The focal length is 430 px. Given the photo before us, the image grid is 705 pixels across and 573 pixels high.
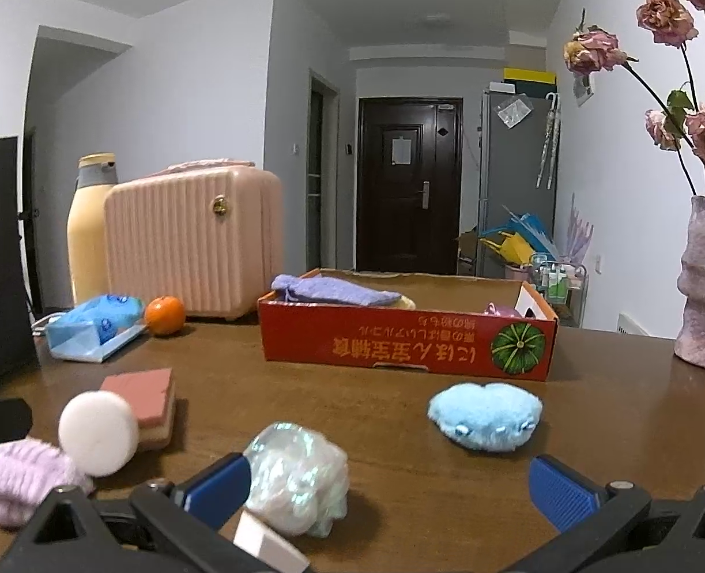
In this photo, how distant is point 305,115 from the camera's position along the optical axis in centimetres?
344.6

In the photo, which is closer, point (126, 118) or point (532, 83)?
point (532, 83)

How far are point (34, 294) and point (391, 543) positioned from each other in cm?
480.9

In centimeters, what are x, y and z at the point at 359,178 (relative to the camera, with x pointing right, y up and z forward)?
(7.2, 126.3, 493.3)

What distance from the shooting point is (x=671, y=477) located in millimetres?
238

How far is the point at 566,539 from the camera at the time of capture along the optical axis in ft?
0.190

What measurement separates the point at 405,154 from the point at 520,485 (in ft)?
15.776

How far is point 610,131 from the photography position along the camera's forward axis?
156.4cm

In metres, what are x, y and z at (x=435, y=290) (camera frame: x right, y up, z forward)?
(0.127, -0.006, 0.656)

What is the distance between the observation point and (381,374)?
450 mm

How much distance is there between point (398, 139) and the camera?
15.517ft

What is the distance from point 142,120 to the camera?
3.011 meters

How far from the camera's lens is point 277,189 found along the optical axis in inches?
27.39

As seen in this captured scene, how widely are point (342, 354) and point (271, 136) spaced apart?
2.773 metres

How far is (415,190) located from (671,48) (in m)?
3.940

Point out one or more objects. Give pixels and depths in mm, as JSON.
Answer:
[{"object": "iridescent scrunched ball", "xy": [298, 477], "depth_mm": 200}, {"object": "red cardboard box", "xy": [408, 347], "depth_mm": 450}, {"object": "pale wedge", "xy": [267, 543], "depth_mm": 167}, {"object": "light blue plush", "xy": [484, 414], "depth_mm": 293}, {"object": "purple cloth", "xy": [333, 290], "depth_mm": 482}]

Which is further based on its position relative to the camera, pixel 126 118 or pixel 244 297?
pixel 126 118

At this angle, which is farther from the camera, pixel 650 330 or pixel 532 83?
pixel 532 83
